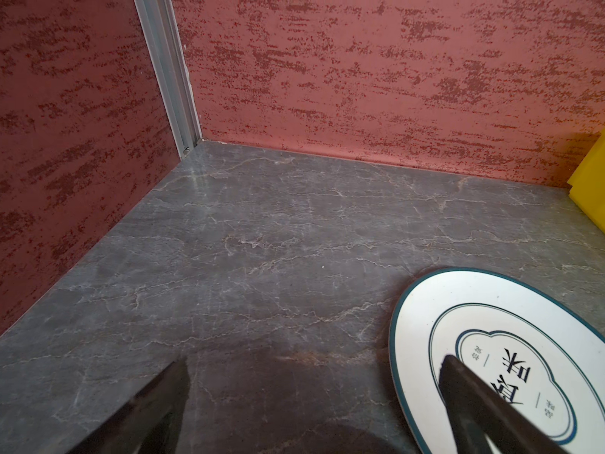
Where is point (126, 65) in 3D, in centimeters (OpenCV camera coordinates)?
(-23.2, -20.0, 34.6)

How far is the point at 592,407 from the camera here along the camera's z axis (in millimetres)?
171

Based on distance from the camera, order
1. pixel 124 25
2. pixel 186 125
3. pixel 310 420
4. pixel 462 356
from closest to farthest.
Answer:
pixel 310 420 → pixel 462 356 → pixel 124 25 → pixel 186 125

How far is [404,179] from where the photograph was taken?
38.2cm

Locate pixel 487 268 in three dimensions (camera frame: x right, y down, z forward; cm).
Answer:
(20.0, 4.2, 26.5)

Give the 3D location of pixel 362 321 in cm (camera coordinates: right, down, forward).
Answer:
(5.2, 7.7, 22.0)

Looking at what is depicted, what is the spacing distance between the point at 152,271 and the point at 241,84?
305 millimetres

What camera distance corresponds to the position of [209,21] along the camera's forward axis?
1.211ft

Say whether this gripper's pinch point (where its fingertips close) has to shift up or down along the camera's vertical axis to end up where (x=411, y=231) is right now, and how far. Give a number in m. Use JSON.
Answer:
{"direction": "up", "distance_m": 0.045}

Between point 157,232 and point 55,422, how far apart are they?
16.3 cm

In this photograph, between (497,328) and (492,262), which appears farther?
(492,262)

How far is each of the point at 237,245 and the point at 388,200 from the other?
0.204 metres

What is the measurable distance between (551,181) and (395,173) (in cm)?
27.1

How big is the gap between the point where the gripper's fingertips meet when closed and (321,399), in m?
0.105

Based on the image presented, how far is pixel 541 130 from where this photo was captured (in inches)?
14.24

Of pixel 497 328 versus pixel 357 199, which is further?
pixel 357 199

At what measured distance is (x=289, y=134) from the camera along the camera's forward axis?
45.4cm

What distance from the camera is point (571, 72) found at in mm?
313

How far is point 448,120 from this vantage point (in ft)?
1.253

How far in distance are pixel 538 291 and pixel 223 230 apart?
1.044 feet

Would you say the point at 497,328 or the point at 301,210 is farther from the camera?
the point at 301,210

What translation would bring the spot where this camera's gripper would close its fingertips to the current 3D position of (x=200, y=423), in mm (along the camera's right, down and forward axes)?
(-71, 69, 74)

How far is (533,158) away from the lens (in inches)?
15.33

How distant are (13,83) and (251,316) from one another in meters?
0.287

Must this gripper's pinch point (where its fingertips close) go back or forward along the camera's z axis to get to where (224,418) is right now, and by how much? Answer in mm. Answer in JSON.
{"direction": "forward", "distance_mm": 75}

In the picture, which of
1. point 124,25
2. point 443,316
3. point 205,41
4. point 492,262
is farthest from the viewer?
point 205,41

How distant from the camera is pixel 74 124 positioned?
0.963 ft
